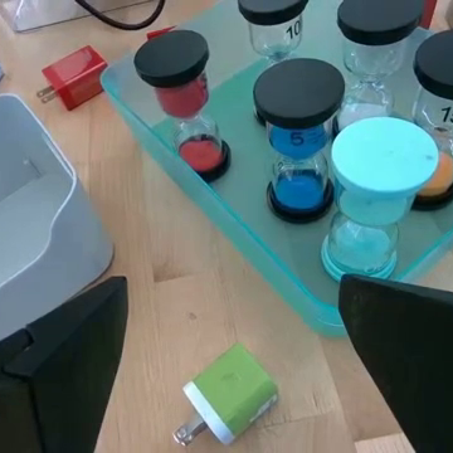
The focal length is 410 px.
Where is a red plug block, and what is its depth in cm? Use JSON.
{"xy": [72, 74], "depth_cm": 39.0}
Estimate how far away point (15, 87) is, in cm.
44.6
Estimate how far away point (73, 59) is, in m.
0.403
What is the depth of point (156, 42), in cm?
25.6
